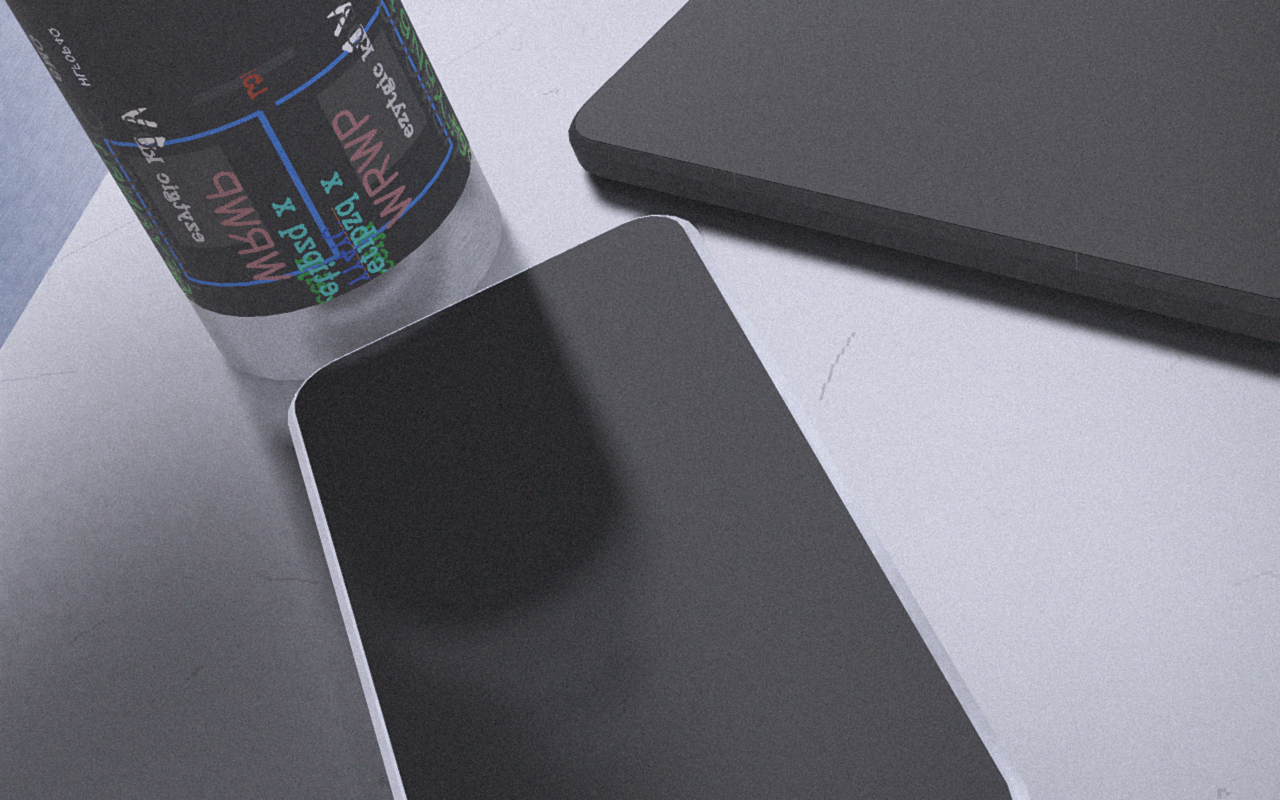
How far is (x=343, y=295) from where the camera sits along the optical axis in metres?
0.393

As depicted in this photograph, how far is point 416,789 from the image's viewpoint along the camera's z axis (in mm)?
314

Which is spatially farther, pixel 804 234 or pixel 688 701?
pixel 804 234

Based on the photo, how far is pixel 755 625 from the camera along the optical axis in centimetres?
31.5

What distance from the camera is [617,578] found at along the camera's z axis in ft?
1.086

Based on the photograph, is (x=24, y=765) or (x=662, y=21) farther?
(x=662, y=21)

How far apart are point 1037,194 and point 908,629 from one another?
0.286ft

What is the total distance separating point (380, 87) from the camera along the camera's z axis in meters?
0.382

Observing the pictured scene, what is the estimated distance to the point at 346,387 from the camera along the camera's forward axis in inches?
15.18

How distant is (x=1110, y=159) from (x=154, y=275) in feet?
0.610

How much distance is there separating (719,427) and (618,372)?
0.080 ft

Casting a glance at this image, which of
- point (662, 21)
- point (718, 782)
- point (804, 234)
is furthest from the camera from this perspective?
point (662, 21)

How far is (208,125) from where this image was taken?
1.213 ft

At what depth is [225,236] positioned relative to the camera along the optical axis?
15.16 inches

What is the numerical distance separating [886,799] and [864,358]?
0.302ft

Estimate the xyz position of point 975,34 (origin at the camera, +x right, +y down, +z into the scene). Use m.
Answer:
(0.057, -0.062, 0.398)

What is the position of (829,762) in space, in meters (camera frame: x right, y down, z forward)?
(0.024, 0.045, 0.294)

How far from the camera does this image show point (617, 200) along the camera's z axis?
413 mm

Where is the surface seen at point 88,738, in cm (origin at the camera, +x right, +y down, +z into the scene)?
(-8.4, 5.1, 35.7)

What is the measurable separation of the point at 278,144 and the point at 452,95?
0.290 feet

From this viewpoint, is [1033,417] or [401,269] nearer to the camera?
[1033,417]

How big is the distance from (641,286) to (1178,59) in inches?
3.66

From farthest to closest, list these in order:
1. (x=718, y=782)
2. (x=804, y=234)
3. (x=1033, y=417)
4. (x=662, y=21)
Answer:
(x=662, y=21), (x=804, y=234), (x=1033, y=417), (x=718, y=782)
